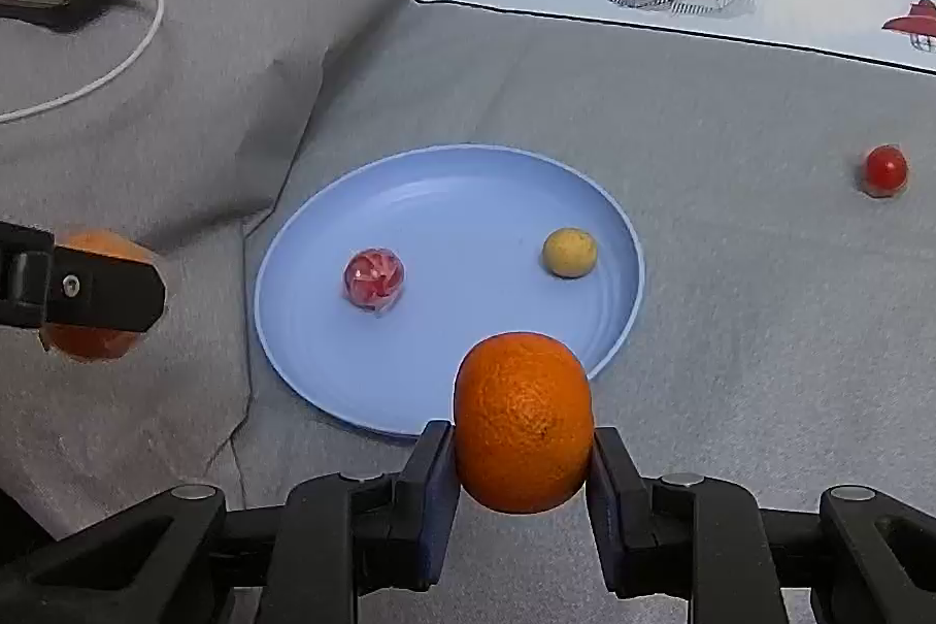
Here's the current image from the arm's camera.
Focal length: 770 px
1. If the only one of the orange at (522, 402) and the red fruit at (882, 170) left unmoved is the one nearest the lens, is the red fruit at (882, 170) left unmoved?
No
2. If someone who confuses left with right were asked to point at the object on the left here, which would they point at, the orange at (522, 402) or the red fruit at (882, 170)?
The red fruit
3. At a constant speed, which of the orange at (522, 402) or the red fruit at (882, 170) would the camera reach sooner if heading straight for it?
The orange
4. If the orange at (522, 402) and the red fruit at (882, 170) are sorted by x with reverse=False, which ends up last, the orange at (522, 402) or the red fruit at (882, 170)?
The red fruit
